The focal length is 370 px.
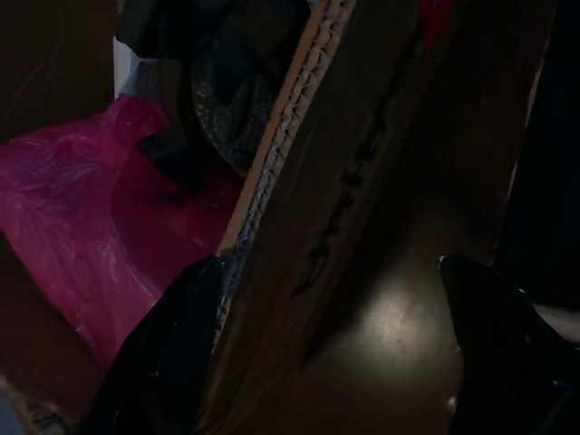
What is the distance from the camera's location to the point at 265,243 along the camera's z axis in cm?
11.0

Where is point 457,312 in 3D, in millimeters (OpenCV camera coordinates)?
(45, 26, 102)

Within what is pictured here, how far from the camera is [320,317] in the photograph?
10.26 inches

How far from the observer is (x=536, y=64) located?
0.23 m

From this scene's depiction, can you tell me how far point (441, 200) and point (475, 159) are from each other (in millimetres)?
32

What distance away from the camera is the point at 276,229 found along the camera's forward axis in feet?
0.37

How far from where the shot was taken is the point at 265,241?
110mm

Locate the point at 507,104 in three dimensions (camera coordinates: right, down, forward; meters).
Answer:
(0.132, -0.070, 0.227)

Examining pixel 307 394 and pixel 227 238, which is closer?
pixel 227 238

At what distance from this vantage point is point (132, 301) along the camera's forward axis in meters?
0.13

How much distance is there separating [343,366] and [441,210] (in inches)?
4.98

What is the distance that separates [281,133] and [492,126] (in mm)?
186

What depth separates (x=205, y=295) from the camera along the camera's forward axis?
0.302 feet

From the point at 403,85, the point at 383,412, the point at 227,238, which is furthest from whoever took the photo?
the point at 383,412

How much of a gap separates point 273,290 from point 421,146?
0.15 metres

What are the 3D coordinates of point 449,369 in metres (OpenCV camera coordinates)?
(0.097, 0.095, 0.230)

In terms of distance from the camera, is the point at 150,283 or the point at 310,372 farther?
the point at 310,372

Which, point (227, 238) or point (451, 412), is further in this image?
point (451, 412)

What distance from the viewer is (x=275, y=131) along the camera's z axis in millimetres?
97

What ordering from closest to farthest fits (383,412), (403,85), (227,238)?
1. (227,238)
2. (403,85)
3. (383,412)

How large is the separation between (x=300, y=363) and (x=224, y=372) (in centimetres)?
15.0

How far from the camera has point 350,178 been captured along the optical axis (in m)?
0.15
